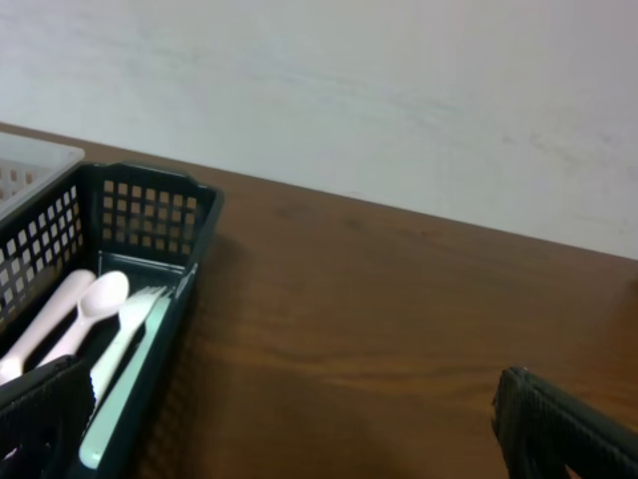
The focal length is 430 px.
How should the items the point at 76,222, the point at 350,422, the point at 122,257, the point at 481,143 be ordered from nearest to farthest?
1. the point at 350,422
2. the point at 76,222
3. the point at 122,257
4. the point at 481,143

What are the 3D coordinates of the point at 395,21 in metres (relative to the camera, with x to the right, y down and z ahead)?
(0.090, -0.257, 0.513)

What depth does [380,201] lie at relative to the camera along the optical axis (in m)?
0.63

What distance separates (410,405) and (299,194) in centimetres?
33.9

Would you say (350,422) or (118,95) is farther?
(118,95)

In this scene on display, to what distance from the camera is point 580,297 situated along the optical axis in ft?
1.74

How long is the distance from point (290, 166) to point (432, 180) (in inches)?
7.89

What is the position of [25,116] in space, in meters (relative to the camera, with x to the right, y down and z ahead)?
(-0.403, -0.169, 0.561)

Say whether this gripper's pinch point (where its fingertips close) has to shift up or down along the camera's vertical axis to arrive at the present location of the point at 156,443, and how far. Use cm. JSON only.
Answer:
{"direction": "down", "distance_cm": 8.6}

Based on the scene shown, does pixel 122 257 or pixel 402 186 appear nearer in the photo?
pixel 122 257

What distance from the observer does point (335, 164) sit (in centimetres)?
60.1

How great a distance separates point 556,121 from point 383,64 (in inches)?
9.52

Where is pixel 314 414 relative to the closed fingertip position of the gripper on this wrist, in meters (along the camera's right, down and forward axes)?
(0.003, 0.085, 0.200)

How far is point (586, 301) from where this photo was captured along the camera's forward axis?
529 mm

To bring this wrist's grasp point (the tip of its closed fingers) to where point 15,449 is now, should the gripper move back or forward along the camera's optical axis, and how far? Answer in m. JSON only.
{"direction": "back", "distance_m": 0.026}

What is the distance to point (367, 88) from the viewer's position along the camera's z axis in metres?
0.55

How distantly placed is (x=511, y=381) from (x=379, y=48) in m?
0.51

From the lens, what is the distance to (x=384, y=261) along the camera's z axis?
49.4 centimetres

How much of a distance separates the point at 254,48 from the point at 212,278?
300 mm

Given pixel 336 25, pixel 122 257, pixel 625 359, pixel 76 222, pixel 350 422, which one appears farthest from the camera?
pixel 336 25

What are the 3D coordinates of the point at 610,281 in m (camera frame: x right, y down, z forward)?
(0.385, 0.055, 0.593)

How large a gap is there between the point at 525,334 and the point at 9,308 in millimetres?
443

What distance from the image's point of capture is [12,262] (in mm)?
263

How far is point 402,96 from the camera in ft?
1.83

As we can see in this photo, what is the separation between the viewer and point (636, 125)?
0.58 metres

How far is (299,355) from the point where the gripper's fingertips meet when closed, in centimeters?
25.0

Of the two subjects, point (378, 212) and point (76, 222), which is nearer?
point (76, 222)
